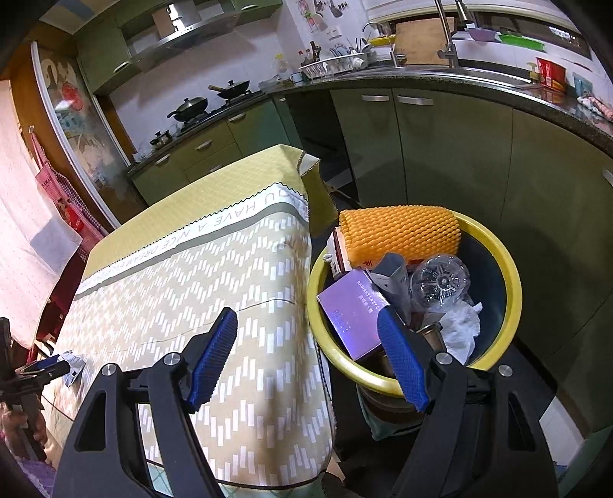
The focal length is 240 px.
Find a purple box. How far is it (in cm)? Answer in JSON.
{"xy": [352, 303], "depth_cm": 21.0}
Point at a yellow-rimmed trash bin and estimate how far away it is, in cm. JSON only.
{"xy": [494, 277], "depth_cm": 19.9}
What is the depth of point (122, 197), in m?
1.24
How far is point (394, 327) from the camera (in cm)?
9.5
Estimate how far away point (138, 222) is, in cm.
46.2
